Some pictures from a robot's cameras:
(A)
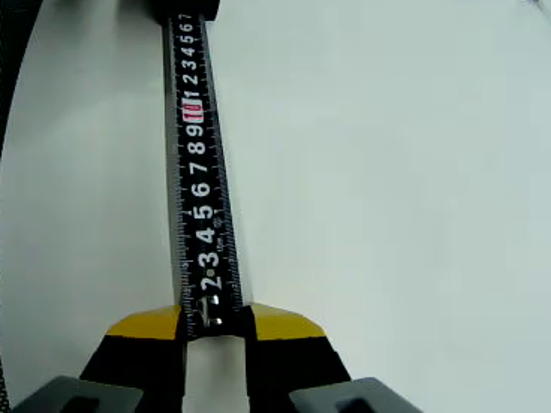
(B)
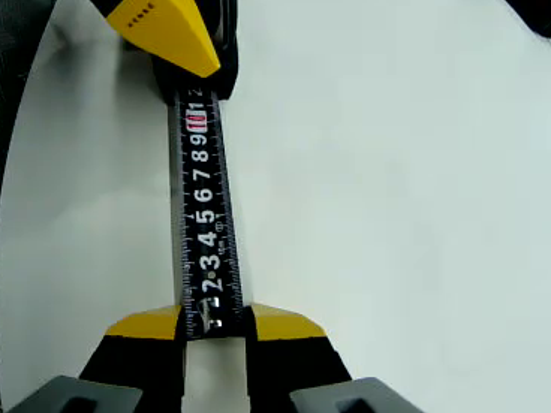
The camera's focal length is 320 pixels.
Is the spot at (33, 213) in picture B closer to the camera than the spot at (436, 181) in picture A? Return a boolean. true
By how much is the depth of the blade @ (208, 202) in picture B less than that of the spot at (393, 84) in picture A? 43mm
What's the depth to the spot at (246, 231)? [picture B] approx. 145mm
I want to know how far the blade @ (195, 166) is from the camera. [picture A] approx. 132mm
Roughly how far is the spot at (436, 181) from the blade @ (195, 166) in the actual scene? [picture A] approx. 131mm
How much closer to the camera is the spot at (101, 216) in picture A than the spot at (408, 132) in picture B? 47mm
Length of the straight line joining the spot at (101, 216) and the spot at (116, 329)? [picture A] approx. 69mm
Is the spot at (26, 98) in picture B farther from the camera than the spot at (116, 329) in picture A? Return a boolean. true
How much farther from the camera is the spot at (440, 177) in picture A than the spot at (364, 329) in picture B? 28mm
